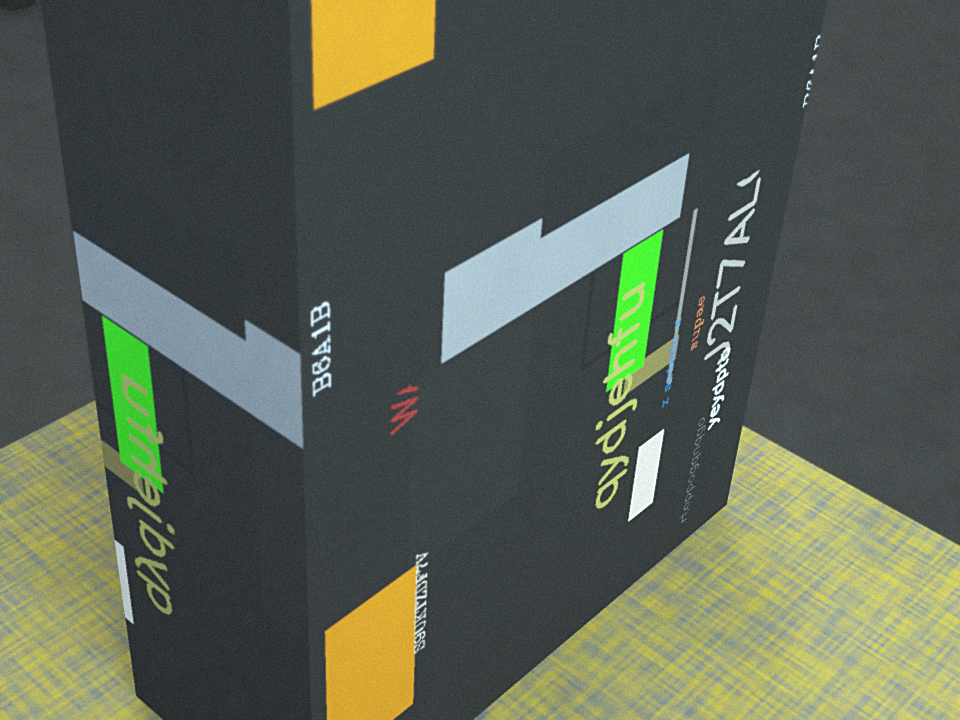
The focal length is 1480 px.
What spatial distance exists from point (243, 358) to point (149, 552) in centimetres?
7.4

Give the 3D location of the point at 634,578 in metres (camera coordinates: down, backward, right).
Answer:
(0.054, -0.369, 0.039)

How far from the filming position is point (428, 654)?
0.992 feet

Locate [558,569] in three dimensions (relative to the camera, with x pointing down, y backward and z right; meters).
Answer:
(0.047, -0.332, 0.018)

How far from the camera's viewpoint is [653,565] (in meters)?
0.374

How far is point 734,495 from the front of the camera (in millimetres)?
399

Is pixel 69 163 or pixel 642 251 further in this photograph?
pixel 642 251

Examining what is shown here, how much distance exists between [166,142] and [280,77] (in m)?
0.034

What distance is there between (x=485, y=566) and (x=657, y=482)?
6.5 centimetres

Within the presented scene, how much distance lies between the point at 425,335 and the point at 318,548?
41 millimetres

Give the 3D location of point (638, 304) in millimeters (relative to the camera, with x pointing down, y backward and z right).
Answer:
(-11, -305, 33)

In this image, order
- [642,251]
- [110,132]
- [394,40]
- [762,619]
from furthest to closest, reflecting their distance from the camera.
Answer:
[762,619]
[642,251]
[110,132]
[394,40]

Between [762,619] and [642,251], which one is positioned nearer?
[642,251]

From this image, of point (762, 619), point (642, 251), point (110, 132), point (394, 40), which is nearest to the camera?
point (394, 40)

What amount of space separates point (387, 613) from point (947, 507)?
4.950ft

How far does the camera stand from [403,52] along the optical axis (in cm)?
21.4

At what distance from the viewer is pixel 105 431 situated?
11.24 inches

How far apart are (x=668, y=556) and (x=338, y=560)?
0.140 metres

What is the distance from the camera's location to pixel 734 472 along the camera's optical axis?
40.7 cm

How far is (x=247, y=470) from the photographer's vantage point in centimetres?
25.4

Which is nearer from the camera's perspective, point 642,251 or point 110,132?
point 110,132

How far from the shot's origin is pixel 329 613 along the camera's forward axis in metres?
0.266

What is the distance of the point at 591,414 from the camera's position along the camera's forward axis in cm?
31.1
